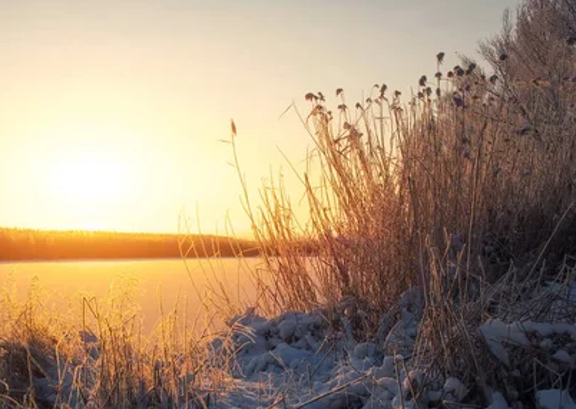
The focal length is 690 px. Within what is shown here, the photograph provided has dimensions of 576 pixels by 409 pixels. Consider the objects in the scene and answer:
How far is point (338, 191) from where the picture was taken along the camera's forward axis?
434cm

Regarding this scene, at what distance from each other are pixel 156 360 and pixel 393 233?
1.64m

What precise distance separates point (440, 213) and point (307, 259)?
1.16 m

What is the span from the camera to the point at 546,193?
4.12 m

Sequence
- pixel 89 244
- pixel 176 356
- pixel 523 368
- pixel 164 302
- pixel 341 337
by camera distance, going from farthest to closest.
pixel 89 244 > pixel 164 302 > pixel 341 337 > pixel 176 356 > pixel 523 368

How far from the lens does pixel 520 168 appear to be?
4231 mm

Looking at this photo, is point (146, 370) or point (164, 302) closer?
point (146, 370)

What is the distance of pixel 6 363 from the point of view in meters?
2.96

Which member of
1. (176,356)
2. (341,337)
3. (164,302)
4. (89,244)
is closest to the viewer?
(176,356)

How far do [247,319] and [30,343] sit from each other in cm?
144

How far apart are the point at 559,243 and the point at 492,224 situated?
1.29 feet

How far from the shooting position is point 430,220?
3.70 m

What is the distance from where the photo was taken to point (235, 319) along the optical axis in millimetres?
4308

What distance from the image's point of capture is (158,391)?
2.58 metres

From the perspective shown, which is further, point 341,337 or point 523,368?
point 341,337

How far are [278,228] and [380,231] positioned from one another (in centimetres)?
86

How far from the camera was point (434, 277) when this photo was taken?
2.73 m

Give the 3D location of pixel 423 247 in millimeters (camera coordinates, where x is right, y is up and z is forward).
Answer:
(708, -226, 3651)

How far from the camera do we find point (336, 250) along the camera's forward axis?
4225 millimetres

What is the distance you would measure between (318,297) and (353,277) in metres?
0.66

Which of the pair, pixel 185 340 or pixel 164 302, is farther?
pixel 164 302

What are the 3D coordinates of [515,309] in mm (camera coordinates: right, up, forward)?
(870, -402, 2684)

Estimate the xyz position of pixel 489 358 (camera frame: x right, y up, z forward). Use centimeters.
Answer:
(71, -54, 246)
